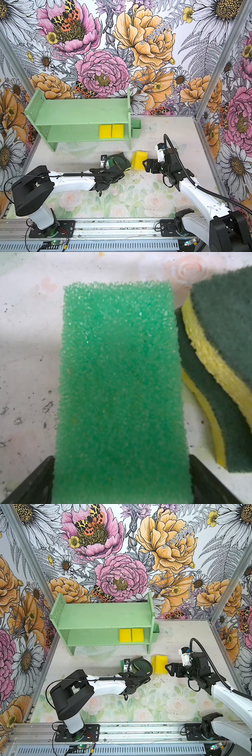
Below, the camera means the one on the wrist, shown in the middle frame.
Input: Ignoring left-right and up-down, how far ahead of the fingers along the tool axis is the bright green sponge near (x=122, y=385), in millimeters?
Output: 10 millimeters
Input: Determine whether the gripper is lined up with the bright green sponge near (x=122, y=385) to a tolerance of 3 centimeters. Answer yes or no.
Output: no
